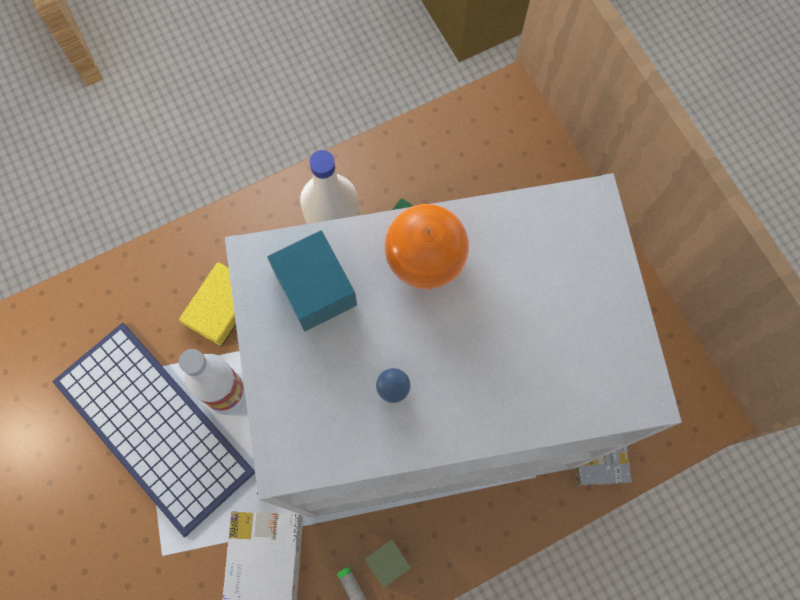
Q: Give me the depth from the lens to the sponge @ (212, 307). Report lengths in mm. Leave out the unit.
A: 1233
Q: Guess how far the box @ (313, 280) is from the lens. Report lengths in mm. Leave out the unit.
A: 744
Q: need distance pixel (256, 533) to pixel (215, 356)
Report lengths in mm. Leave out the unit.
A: 242
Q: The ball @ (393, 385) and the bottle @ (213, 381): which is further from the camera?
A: bottle
